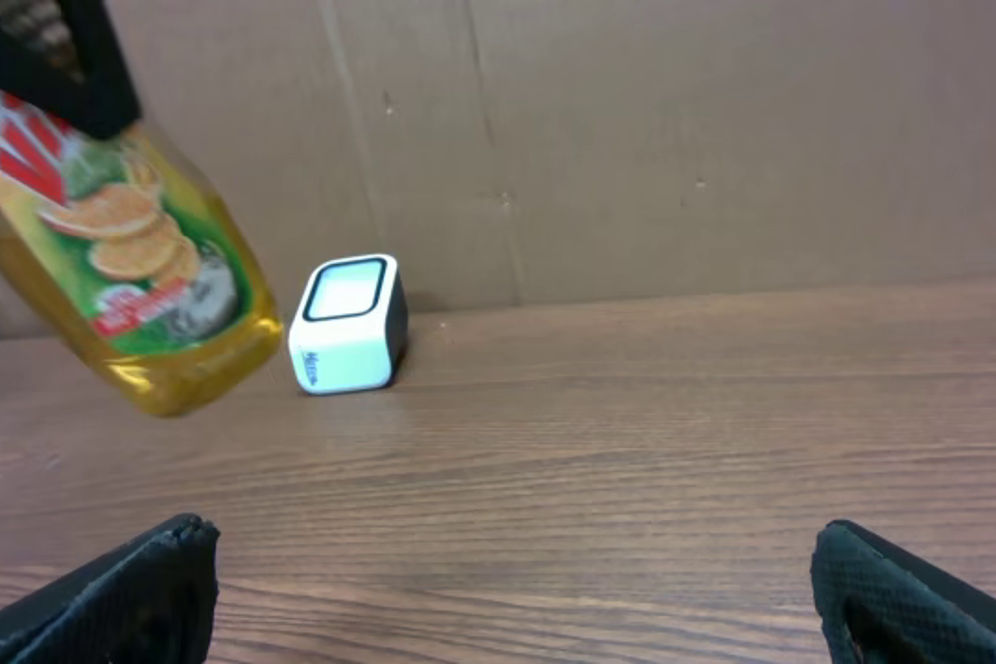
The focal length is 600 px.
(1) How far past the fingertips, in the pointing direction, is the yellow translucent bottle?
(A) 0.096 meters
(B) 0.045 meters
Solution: A
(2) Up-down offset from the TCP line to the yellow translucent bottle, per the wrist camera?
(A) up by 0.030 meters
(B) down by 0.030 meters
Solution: A
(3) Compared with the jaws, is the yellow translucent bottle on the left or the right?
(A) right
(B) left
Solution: B
